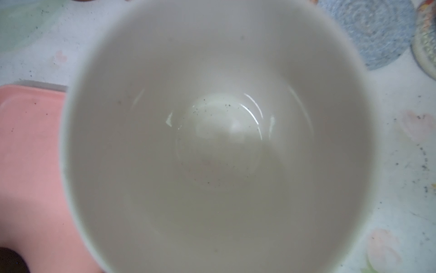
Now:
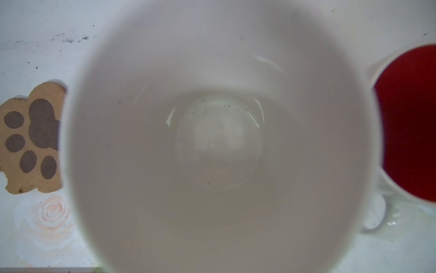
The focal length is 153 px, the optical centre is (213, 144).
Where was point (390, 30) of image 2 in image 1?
out of view
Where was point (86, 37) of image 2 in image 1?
out of view
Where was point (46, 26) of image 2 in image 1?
out of view
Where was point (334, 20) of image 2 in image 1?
out of view
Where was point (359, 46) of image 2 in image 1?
out of view
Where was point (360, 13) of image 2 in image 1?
out of view
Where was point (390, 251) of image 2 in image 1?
out of view
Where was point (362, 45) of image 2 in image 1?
out of view
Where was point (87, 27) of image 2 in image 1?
out of view
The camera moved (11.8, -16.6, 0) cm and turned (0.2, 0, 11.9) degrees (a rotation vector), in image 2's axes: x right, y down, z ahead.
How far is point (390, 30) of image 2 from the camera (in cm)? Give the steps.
Same point in image 1: out of view, so can't triangulate
Depth by eye: about 16.9 cm
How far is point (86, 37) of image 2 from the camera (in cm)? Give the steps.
Same point in image 1: out of view, so can't triangulate
Depth by eye: about 18.8 cm
